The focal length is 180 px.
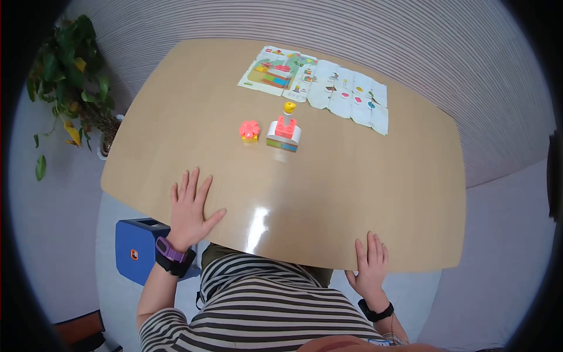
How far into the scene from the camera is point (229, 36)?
1.468 feet

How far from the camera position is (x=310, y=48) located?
46.1 cm

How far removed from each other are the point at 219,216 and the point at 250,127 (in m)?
0.184

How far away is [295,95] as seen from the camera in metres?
0.415

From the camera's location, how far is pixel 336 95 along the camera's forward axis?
42.7cm

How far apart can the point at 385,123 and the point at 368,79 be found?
0.162 meters

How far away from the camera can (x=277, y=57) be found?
446 millimetres

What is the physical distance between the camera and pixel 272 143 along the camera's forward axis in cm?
36.0

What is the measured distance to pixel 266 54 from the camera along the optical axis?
0.446 m

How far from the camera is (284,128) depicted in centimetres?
30.7

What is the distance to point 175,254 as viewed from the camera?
0.253m

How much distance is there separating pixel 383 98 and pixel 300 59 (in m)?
0.274

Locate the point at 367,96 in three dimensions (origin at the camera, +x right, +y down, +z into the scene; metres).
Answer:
(0.234, -0.229, 0.438)

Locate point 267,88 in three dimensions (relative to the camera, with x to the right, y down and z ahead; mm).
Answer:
(-43, -224, 415)

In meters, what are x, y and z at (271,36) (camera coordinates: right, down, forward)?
(-0.042, -0.440, 0.437)

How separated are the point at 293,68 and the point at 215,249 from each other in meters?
0.548
